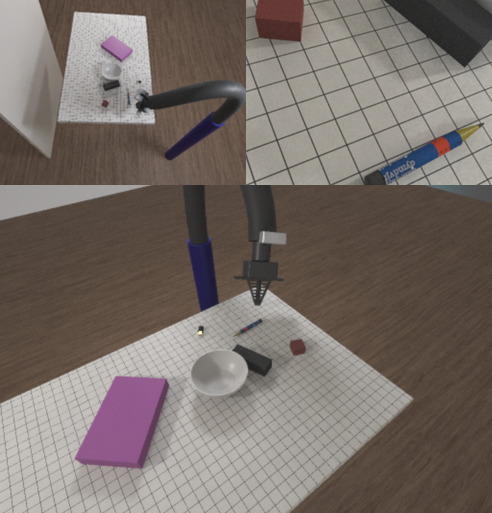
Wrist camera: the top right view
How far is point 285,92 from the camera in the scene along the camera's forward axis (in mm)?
211

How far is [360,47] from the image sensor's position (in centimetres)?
23.9

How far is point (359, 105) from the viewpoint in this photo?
21.6 centimetres

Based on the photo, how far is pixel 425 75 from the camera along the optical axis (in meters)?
0.24

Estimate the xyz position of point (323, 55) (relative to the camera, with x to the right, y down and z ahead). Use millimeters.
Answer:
(-33, -27, 230)

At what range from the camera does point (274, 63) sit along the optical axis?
0.22 m

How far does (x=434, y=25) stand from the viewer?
0.24 m

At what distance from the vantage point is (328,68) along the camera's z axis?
8.88 inches

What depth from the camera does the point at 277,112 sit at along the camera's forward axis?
20.4 centimetres

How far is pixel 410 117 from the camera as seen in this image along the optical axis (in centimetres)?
21.8

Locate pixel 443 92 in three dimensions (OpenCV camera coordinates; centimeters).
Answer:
(5.6, 0.0, 23.3)
